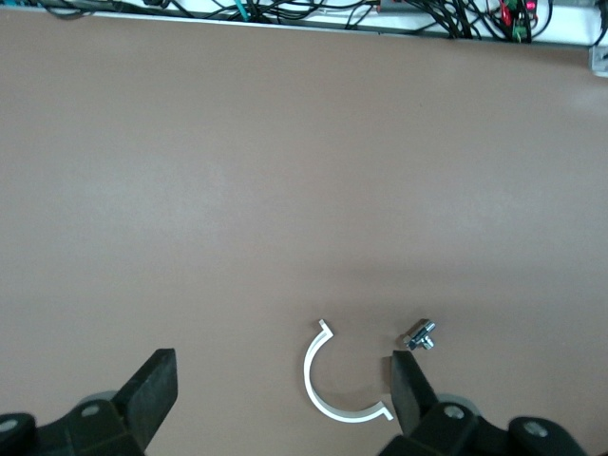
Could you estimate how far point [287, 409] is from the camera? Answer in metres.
Close to 0.616 metres.
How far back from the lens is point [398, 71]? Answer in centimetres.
Its depth is about 62.6 centimetres.
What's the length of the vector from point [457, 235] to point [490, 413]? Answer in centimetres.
Just about 31.8 centimetres.
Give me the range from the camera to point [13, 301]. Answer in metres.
0.587 metres, roughly.
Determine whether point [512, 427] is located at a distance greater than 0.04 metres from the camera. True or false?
True
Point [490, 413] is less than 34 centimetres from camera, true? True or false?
False
